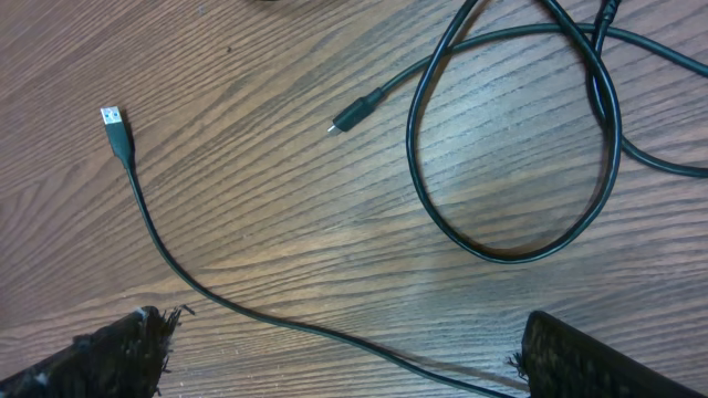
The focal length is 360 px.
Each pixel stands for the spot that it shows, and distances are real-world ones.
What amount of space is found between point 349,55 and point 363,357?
19.3cm

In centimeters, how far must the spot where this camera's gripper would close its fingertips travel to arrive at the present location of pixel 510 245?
13.8

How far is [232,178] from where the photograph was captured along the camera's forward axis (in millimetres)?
258

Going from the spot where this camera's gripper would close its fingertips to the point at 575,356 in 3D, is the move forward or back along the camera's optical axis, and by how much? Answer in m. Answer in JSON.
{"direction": "back", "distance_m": 0.020}

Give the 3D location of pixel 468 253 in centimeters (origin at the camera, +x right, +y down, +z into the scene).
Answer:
(6.8, 3.3, 20.7)

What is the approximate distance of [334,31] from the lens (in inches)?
8.91

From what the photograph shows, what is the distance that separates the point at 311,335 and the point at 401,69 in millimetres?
182

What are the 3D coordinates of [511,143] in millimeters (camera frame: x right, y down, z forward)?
(88, -30, 196)

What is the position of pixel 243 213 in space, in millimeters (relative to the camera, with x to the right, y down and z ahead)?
(-77, 12, 257)

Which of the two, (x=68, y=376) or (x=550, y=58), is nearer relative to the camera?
(x=68, y=376)

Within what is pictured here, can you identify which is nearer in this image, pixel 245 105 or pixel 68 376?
pixel 68 376

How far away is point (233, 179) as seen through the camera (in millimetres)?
258

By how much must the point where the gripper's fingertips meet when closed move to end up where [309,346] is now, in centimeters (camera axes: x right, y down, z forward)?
(-2.8, 6.8, 15.0)

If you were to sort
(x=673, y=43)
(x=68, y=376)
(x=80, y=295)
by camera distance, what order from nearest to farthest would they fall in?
(x=68, y=376) < (x=673, y=43) < (x=80, y=295)

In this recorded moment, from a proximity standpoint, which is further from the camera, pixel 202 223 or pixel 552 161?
pixel 202 223

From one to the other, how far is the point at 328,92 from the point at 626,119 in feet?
0.54

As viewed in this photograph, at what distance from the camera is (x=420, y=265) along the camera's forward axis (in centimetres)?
21.7

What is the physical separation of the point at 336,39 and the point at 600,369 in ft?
0.70

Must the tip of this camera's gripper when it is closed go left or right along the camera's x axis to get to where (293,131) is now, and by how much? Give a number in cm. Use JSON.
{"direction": "left", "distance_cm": 3.8}

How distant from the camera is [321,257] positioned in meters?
0.24

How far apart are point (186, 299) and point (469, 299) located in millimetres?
211

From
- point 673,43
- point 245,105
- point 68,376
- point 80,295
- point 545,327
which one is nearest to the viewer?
point 68,376

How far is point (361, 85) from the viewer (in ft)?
0.73

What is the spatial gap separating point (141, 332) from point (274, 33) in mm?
214

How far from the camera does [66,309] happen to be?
0.33 meters

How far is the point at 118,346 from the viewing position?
0.237 feet

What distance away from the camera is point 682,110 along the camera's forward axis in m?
0.17
